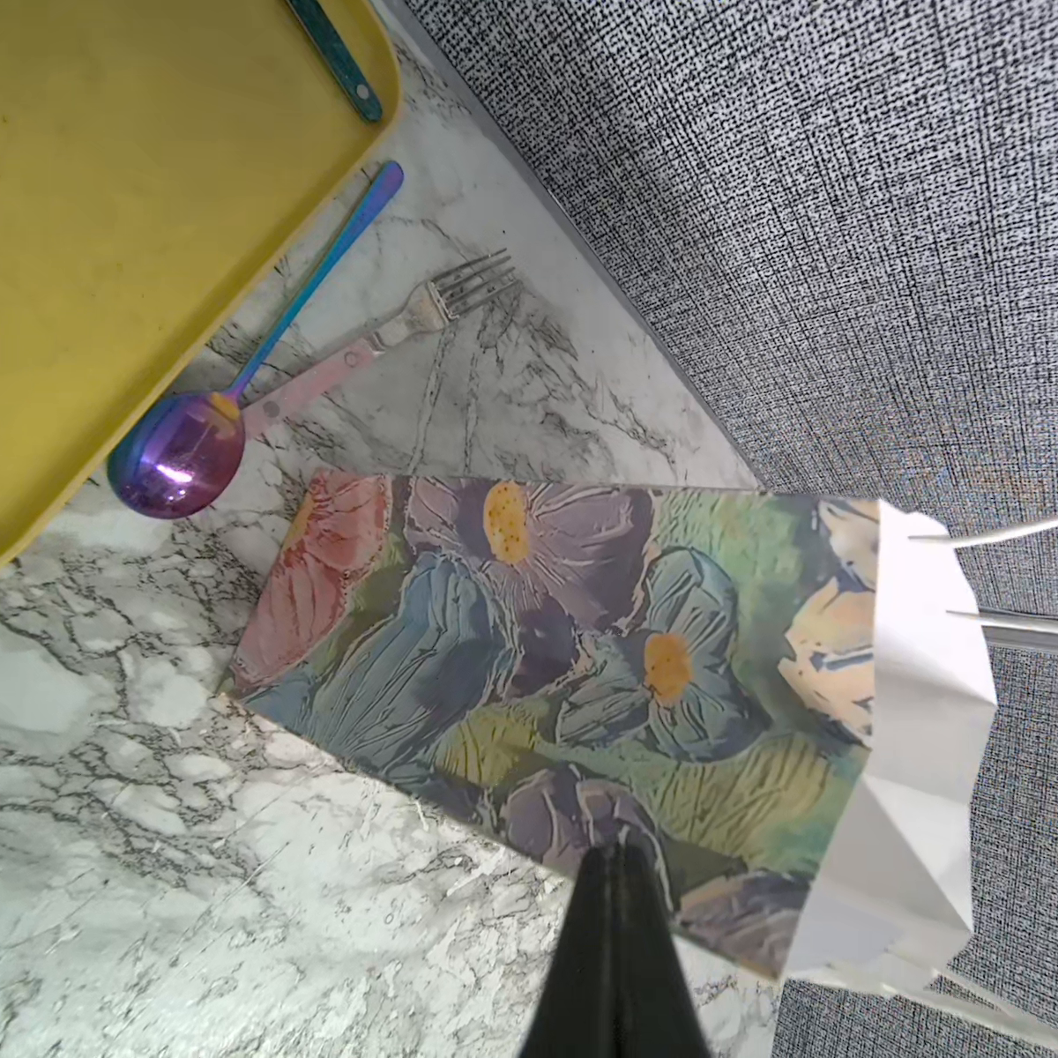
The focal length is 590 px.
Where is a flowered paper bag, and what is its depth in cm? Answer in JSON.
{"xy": [693, 674], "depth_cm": 13.9}
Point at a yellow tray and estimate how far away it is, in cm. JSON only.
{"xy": [29, 182], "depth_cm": 21.1}
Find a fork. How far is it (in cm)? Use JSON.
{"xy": [475, 280], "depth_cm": 36.2}
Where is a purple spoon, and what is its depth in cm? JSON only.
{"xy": [175, 457], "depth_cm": 23.8}
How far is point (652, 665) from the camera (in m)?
0.15
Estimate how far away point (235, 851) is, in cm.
27.5
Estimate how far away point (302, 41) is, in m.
0.28
